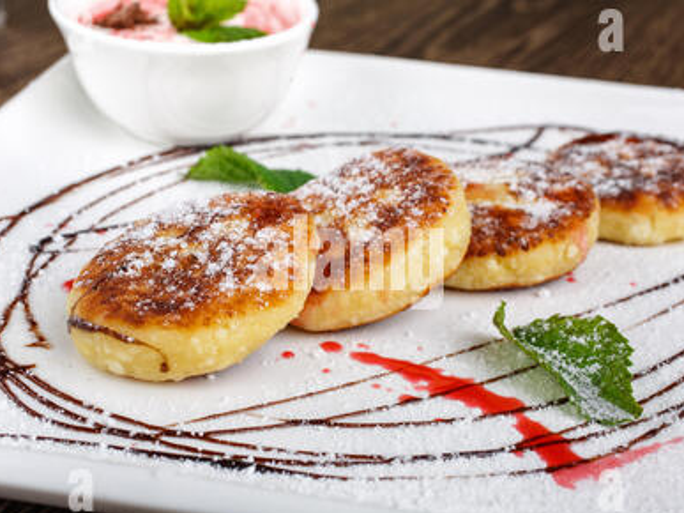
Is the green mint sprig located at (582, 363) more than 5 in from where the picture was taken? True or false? true
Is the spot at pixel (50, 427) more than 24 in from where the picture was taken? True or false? false
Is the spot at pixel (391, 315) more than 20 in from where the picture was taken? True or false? false
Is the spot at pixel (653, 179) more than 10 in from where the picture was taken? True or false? true
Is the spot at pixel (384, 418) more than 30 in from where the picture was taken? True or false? false
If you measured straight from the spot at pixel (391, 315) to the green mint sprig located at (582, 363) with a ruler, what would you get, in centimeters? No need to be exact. 5 cm
